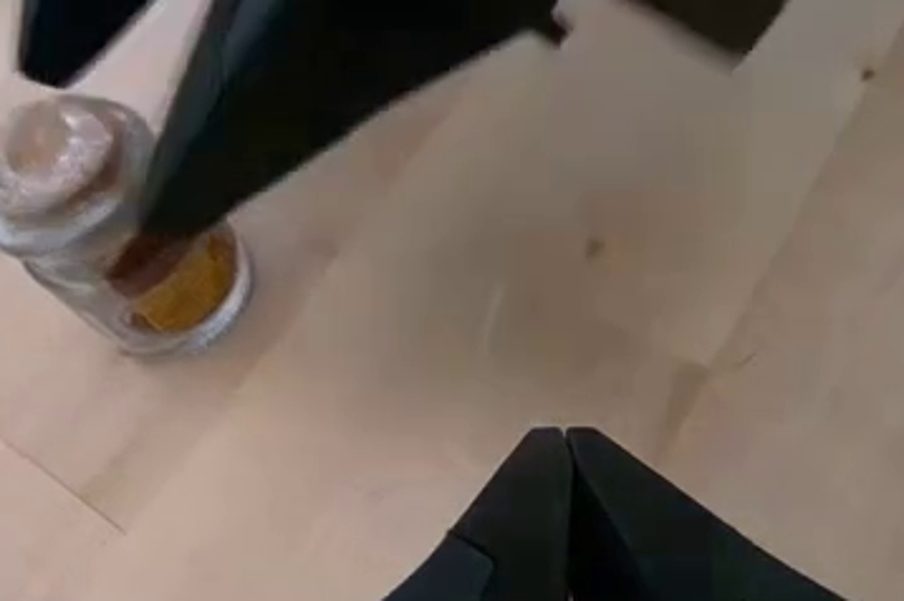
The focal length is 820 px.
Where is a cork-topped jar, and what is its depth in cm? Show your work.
Position in the image: (157, 289)
Edges: (0, 127), (233, 316)
Span in pixels = √((233 - 0)² + (316 - 127)²) = 300 px
Real span ≈ 6.3 cm
Depth = focal length · real span / span in pixels = 820 · 6.3 / 300 = 17.2 cm
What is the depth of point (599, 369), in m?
0.180
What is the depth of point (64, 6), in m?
0.165
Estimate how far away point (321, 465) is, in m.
0.181
